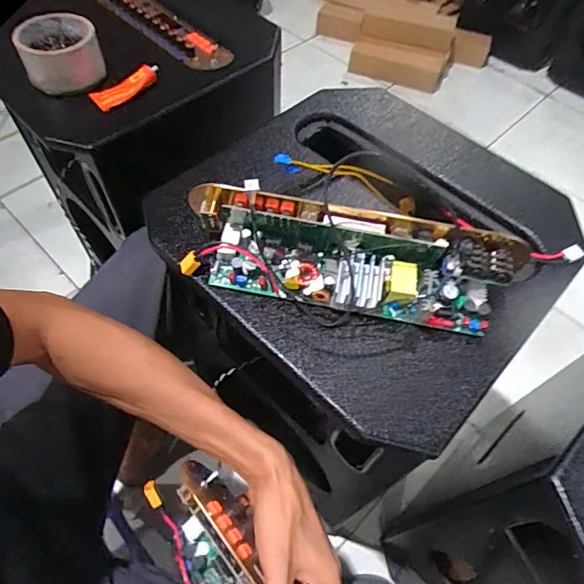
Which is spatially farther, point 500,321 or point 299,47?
point 299,47

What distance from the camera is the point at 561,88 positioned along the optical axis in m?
1.575

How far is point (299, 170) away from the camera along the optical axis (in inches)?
18.55

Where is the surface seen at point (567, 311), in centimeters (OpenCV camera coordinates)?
(66.4, 4.8, 111.4)

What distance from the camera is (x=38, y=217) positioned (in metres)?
1.192

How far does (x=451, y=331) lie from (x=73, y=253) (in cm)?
108.0

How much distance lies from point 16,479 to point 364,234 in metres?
0.415

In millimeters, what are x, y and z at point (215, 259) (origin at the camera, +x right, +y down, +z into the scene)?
(-67, -29, 404)

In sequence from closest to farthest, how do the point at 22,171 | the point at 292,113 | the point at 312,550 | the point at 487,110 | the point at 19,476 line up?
the point at 312,550 < the point at 19,476 < the point at 292,113 < the point at 22,171 < the point at 487,110

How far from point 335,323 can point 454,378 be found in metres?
0.106

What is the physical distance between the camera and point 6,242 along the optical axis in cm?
113.3

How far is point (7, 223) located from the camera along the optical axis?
1162mm

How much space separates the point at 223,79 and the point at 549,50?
1497 mm

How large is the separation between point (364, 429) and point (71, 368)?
245mm

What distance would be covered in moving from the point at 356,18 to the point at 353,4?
5.7 cm

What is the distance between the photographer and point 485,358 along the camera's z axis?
38.4 centimetres

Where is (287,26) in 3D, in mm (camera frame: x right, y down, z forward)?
(-15, -896, 1544)

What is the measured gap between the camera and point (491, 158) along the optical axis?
518 millimetres

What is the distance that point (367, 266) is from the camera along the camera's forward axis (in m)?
0.400

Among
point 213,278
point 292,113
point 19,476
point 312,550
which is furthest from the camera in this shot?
point 292,113

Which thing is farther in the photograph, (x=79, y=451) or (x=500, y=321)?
(x=79, y=451)

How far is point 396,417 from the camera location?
35.8 cm

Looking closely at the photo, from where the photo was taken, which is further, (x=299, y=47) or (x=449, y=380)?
(x=299, y=47)
